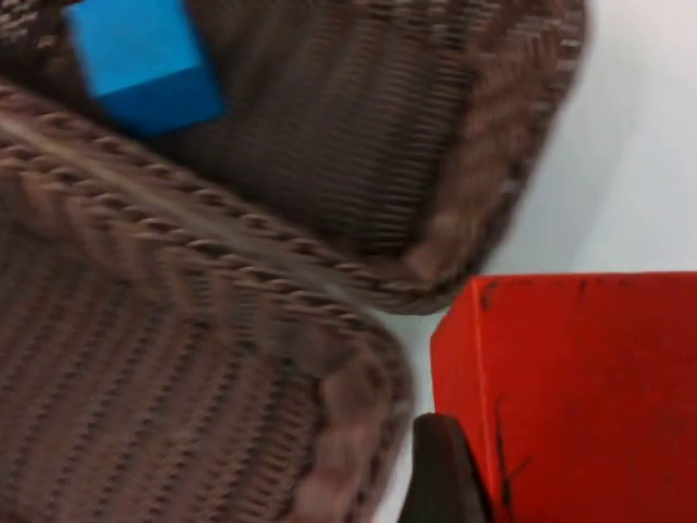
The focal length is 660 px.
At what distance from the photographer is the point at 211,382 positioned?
0.321m

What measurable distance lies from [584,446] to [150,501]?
0.850 ft

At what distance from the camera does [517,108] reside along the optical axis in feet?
1.024

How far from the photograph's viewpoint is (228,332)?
0.324 m

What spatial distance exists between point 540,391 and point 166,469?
25.4 cm

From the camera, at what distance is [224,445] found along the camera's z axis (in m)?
0.314

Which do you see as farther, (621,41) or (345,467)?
(621,41)

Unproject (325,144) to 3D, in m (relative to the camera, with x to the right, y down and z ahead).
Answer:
(-0.012, -0.072, 0.351)

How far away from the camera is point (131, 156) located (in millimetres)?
291

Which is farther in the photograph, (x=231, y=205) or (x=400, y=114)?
(x=400, y=114)

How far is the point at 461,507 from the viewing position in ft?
0.267

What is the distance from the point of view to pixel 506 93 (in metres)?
0.325

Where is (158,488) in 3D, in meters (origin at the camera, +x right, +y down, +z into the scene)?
(-0.087, 0.096, 0.307)

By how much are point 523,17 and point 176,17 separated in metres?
0.167

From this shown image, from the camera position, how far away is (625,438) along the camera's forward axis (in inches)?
3.60

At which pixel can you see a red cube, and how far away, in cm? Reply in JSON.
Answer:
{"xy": [576, 382], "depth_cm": 9.4}

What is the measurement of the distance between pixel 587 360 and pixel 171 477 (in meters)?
0.256

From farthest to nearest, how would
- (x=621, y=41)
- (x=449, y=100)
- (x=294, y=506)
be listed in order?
(x=621, y=41)
(x=449, y=100)
(x=294, y=506)
